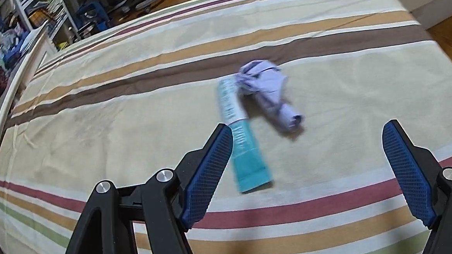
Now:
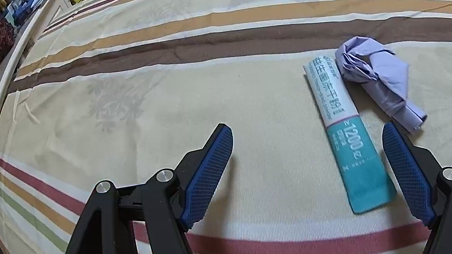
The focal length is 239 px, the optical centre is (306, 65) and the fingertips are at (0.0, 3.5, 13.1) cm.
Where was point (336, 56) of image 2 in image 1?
[236, 77]
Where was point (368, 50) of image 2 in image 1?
[259, 69]
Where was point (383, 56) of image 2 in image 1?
[268, 72]
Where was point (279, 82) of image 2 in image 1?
[199, 100]
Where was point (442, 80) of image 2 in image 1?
[330, 87]
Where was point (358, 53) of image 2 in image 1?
[251, 72]
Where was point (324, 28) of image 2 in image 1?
[236, 57]
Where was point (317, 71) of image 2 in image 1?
[221, 90]
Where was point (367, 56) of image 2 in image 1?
[257, 74]
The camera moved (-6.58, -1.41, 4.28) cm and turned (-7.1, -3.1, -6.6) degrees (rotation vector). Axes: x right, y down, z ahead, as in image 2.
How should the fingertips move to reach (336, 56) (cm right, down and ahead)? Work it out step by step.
In image 1: (236, 77)
Lens distortion: small
Corrected for the turn = (236, 77) rotated by (7.1, 3.1, 6.6) degrees = (250, 40)
Shift in x = 250 − 336 = -86 px
Pixels from centre = 250 − 306 = -56 px
Depth = (focal length × move right − pixels from centre × move ahead) ÷ shift = (239 × (-6.58) − (-56) × 4.28) ÷ (-86) = (-1572.62 − (-239.68)) ÷ (-86) = -1332.94 ÷ (-86) = 15.5 cm
Right of the camera = (x − centre x) × depth ÷ focal length = (336 − 306) × 15.5 ÷ 239 = 1.9 cm
Down from the camera = (y − centre y) × depth ÷ focal length = (56 − 65) × 15.5 ÷ 239 = -0.6 cm
Offset = (right, down, depth) − fingertips = (1.9, -0.6, 15.5) − (0.0, 3.5, 13.1) = (1.9, -4.1, 2.4) cm
If I closed now, would that point be between the fingertips? no
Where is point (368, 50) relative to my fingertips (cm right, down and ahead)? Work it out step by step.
In image 1: (259, 69)
Lens distortion: small
Corrected for the turn = (259, 69) rotated by (7.1, 3.1, 6.6) degrees = (274, 35)
Shift in x = 274 − 368 = -94 px
Pixels from centre = 274 − 306 = -32 px
Depth = (focal length × move right − pixels from centre × move ahead) ÷ shift = (239 × (-6.58) − (-32) × 4.28) ÷ (-94) = (-1572.62 − (-136.96)) ÷ (-94) = -1435.66 ÷ (-94) = 15.3 cm
Right of the camera = (x − centre x) × depth ÷ focal length = (368 − 306) × 15.3 ÷ 239 = 4.0 cm
Down from the camera = (y − centre y) × depth ÷ focal length = (50 − 65) × 15.3 ÷ 239 = -1.0 cm
Offset = (right, down, depth) − fingertips = (4.0, -1.0, 15.3) − (0.0, 3.5, 13.1) = (4.0, -4.5, 2.2) cm
If I closed now, would that point be between the fingertips? no
